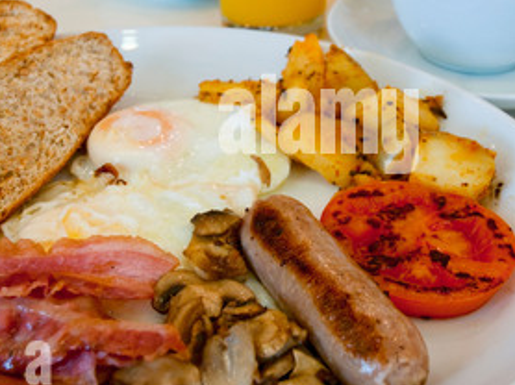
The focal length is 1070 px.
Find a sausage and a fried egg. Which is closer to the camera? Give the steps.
Sausage: pixel (334, 302), depth ≈ 36.7 cm
Fried egg: pixel (154, 174), depth ≈ 45.7 cm
Depths: 36.7 < 45.7
Closer: sausage
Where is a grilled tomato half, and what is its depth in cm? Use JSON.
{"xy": [425, 245], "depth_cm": 41.5}
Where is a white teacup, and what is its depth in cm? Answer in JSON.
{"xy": [486, 2], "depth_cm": 51.3}
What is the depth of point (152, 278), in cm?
39.7
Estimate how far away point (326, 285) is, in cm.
37.2
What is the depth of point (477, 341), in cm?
38.5
